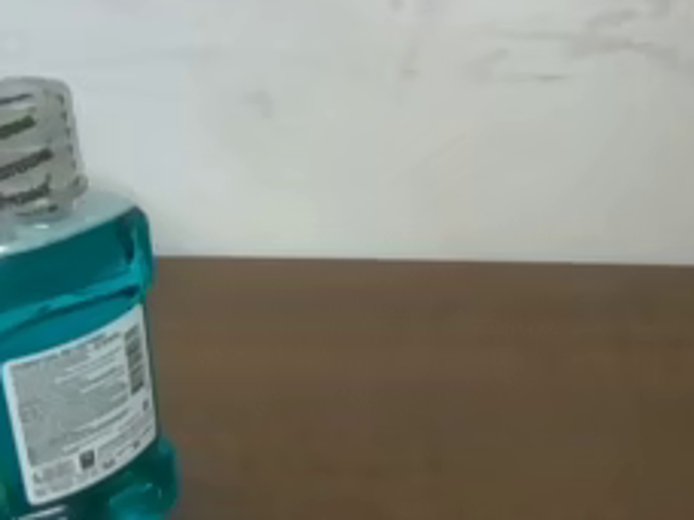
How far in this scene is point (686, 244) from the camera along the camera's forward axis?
623mm

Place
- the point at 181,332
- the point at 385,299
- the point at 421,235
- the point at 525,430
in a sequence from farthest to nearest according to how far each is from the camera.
1. the point at 421,235
2. the point at 385,299
3. the point at 181,332
4. the point at 525,430

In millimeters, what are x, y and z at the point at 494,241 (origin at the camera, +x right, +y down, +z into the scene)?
(94, -11, 630)

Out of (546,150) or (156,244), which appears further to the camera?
(156,244)

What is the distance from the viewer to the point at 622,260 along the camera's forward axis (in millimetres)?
629

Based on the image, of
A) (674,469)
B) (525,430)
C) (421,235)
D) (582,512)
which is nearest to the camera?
(582,512)

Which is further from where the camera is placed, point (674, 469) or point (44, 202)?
point (674, 469)

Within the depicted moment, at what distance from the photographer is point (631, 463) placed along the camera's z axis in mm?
425

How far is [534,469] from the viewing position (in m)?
0.42

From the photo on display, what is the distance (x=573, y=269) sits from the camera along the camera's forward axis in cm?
62.3

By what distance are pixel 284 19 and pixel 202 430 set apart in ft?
0.83

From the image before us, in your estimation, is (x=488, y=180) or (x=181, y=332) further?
(x=488, y=180)

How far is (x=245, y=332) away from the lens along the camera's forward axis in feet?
1.79

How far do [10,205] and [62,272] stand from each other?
1.02 inches

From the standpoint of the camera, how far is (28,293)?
315 mm

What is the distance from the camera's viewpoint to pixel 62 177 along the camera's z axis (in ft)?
1.06

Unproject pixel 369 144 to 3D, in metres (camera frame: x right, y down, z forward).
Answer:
(0.014, -0.069, 0.610)

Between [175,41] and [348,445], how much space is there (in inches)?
10.90

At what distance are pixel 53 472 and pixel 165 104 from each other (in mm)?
317

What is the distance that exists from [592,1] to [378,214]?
0.17m

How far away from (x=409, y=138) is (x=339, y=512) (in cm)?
27.8

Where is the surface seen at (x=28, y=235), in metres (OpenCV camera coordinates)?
(-0.100, -0.007, 0.316)

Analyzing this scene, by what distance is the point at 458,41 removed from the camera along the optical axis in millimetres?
581
